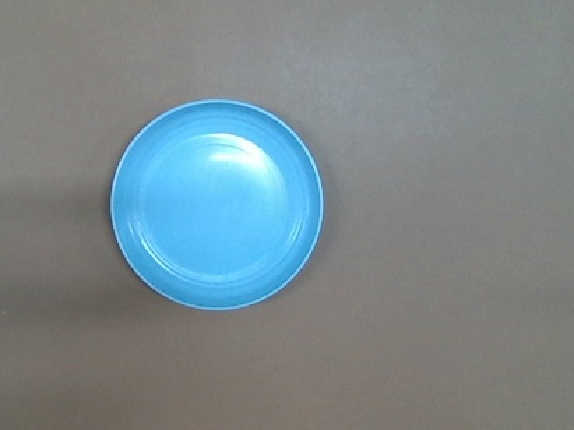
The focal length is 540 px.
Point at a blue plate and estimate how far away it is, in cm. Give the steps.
Location: (217, 184)
Opposite edges: (216, 99), (216, 309)
Apparent span = 309 - 99 = 210 px
Actual span ~ 19.8 cm
Distance = focal length * actual span / apparent span = 540 * 19.8 / 210 = 50.9 cm
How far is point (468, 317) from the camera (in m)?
0.549
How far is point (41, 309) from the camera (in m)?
0.552
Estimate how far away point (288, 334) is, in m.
0.554
